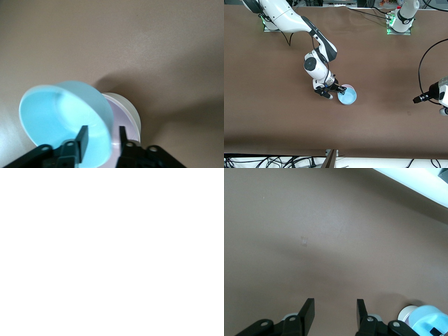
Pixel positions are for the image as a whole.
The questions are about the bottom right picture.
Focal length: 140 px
For a straight-on approach to the white bowl at pixel <406, 314>, shift the end effector 215 mm right and 172 mm down.
Measured along the approach axis, the fingertips are short of the white bowl at pixel <406, 314> by 294 mm.
